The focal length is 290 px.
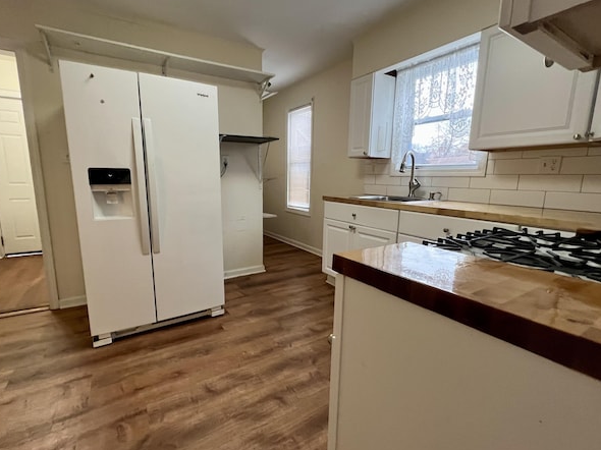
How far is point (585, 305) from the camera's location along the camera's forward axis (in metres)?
0.44

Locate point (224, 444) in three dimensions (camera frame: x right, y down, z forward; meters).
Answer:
(-0.33, 0.96, 1.26)

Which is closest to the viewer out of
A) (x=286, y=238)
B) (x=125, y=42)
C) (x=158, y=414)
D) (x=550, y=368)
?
(x=550, y=368)

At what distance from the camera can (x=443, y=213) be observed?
186 centimetres

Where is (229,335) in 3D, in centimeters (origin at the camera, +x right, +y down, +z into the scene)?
(-52, 81, 212)

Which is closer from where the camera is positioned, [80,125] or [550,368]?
[550,368]

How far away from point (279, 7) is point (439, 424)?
9.65 ft

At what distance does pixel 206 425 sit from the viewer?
1.35 m

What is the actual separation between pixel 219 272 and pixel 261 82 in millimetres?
2099

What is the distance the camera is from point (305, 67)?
12.5 ft

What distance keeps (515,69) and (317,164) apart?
261cm

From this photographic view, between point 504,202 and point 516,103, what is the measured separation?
2.23 feet

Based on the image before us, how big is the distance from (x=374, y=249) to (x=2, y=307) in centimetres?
323

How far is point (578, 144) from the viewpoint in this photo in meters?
1.68

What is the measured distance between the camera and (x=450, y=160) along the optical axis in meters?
2.55

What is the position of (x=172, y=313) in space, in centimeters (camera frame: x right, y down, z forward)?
(-96, 66, 218)

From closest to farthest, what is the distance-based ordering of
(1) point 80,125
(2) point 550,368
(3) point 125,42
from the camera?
(2) point 550,368
(1) point 80,125
(3) point 125,42

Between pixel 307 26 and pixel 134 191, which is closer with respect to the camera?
pixel 134 191

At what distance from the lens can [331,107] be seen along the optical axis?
12.7 ft

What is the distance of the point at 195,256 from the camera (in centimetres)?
223

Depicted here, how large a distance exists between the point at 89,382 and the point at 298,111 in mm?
4129

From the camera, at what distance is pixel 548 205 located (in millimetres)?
1923

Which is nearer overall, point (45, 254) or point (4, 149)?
point (45, 254)
